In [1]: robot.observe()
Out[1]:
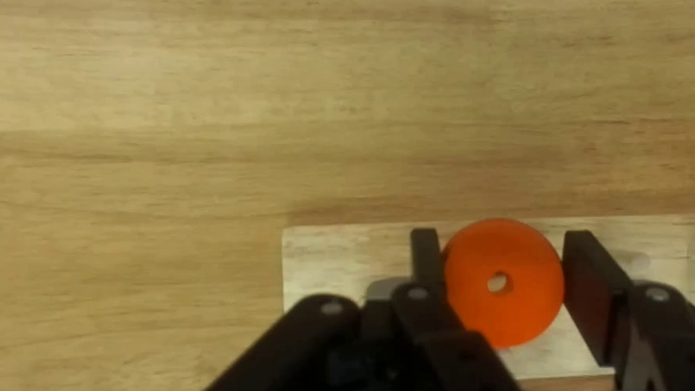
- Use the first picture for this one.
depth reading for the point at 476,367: 93 millimeters
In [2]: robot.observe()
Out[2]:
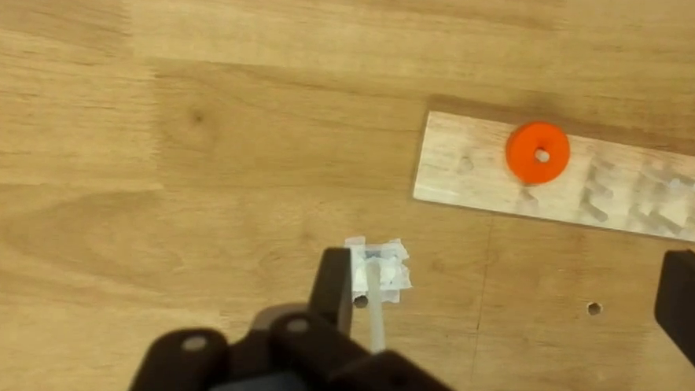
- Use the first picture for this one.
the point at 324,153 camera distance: 201 millimeters
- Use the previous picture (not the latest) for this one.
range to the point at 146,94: 202 millimeters
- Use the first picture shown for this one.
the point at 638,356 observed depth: 105 millimeters
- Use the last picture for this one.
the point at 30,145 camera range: 341 millimeters
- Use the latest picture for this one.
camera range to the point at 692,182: 342 millimeters
